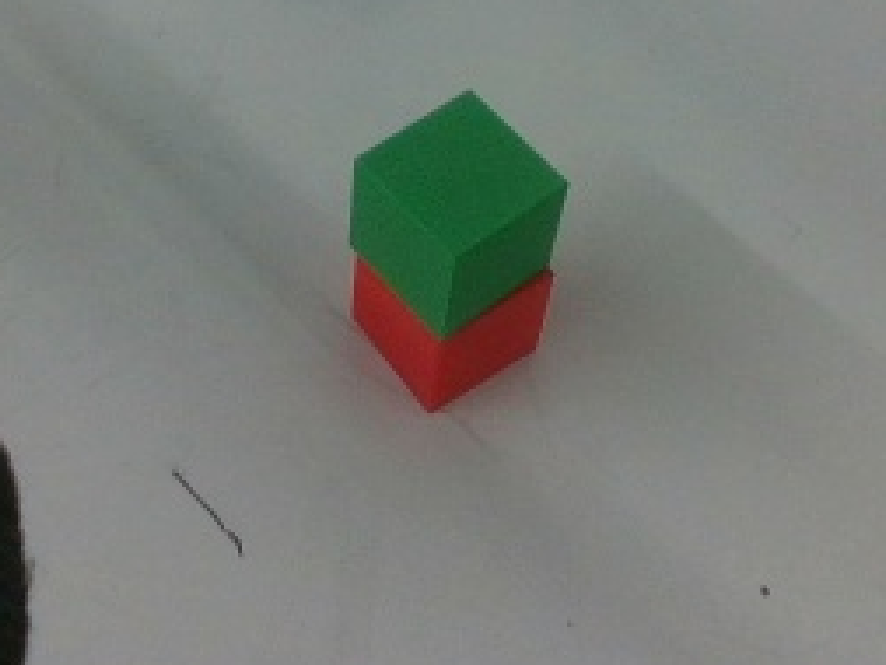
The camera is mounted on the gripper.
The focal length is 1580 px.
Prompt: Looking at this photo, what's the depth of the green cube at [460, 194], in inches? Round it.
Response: Approximately 20 in.

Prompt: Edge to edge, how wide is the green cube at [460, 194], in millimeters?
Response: Something like 67 mm.

